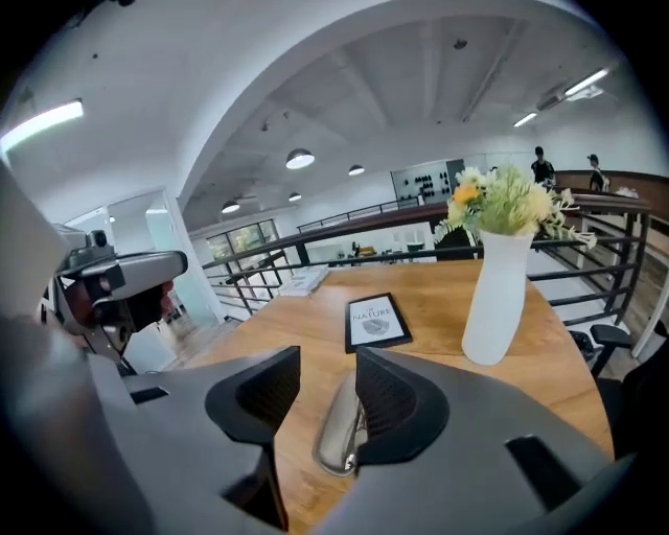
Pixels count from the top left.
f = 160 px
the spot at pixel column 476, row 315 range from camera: 0.215 meters
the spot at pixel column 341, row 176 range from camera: 5.942 meters
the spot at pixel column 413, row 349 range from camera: 0.297 meters
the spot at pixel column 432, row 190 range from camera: 5.894 meters
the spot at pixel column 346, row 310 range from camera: 0.485 meters
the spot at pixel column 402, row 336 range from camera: 0.324 meters
